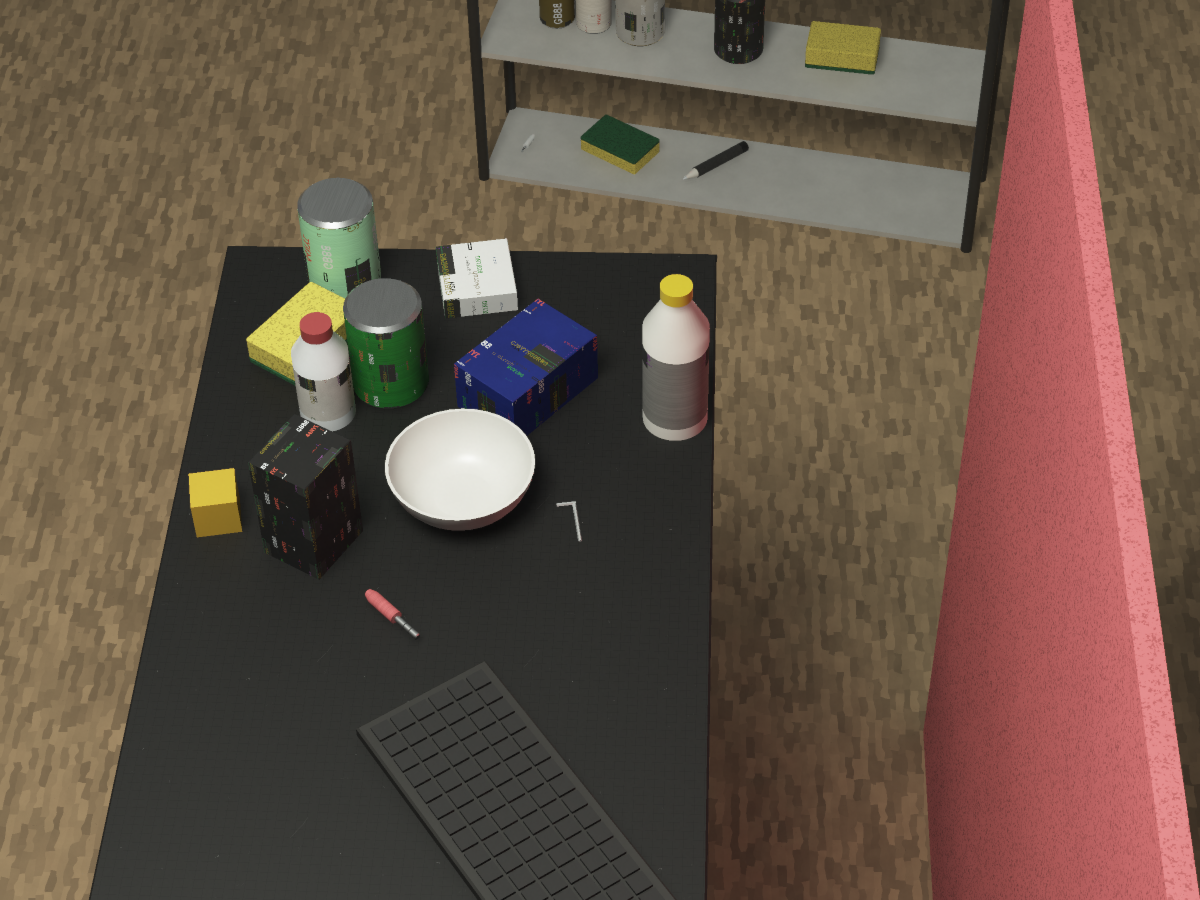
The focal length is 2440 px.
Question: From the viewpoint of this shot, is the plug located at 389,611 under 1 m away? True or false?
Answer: false

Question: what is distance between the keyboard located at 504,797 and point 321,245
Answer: roughly 0.64 m

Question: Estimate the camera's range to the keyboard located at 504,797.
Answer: roughly 2.03 m

